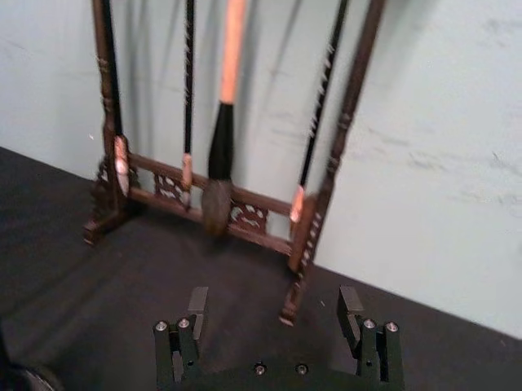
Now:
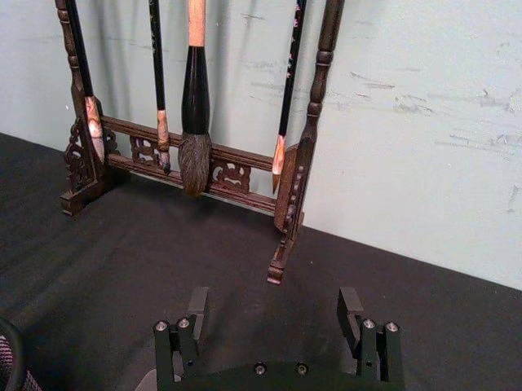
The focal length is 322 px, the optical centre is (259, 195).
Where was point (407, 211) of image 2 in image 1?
[417, 258]
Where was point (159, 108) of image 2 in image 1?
[186, 152]
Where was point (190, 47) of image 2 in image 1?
[221, 103]
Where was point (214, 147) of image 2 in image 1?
[234, 190]
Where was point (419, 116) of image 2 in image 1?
[432, 172]
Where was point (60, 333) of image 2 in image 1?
[82, 368]
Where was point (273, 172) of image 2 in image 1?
[291, 218]
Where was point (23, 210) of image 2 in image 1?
[46, 238]
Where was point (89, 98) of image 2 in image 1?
[118, 137]
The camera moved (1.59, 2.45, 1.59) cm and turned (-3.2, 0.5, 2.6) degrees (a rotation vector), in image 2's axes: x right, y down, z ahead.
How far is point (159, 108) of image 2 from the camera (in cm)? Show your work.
Same point in image 1: (186, 152)
Lens distortion: small
Without the rotation = (186, 152) rotated by (3.2, -0.5, -2.6) degrees = (180, 137)
Parallax in y = 137 - 108 = 29 px
Pixels from centre = 137 - 195 = -58 px
Depth = (focal length * move down - pixels from centre * move ahead) / parallax = (322 * 2.45 - (-58) * 1.59) / 29 = (788.9 - (-92.22)) / 29 = 881.12 / 29 = 30.4 cm
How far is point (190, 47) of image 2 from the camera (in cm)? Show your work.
Same point in image 1: (221, 103)
Lens distortion: small
Without the rotation = (221, 103) rotated by (3.2, -0.5, -2.6) degrees = (213, 85)
Parallax in y = 85 - 47 = 38 px
Pixels from centre = 85 - 195 = -110 px
Depth = (focal length * move down - pixels from centre * move ahead) / parallax = (322 * 2.45 - (-110) * 1.59) / 38 = (788.9 - (-174.9)) / 38 = 963.8 / 38 = 25.4 cm
